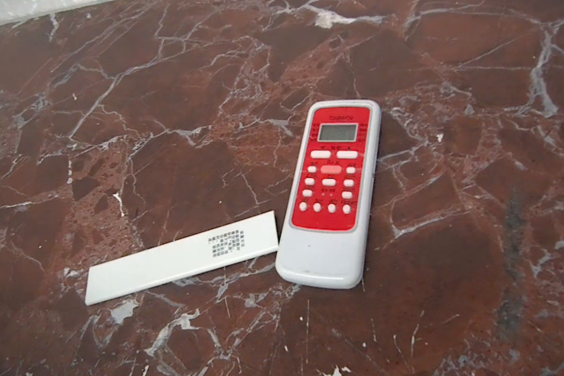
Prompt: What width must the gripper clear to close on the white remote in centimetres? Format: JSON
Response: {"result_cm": 5.3}

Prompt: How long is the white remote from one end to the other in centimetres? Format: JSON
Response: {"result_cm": 13.2}

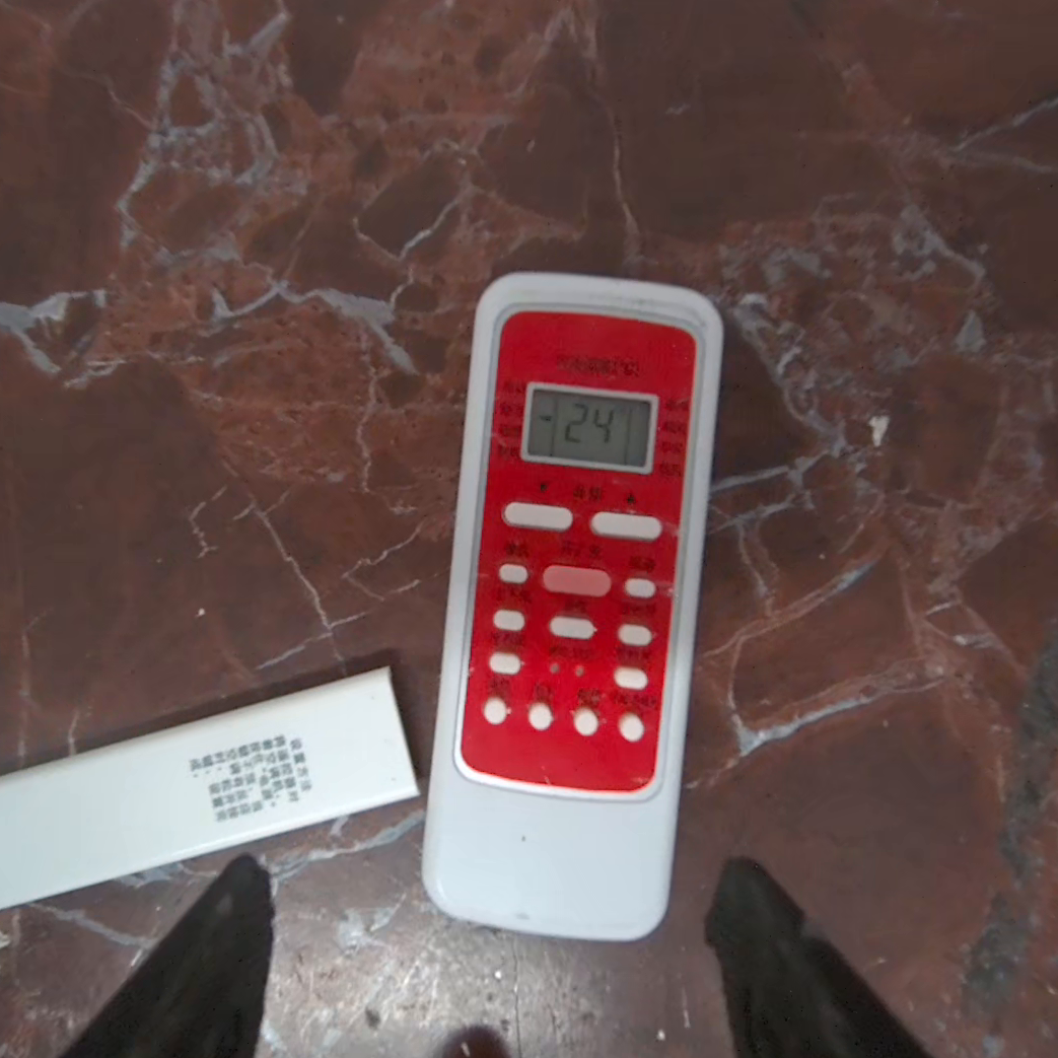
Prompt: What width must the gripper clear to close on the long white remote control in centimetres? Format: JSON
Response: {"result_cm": 5.3}

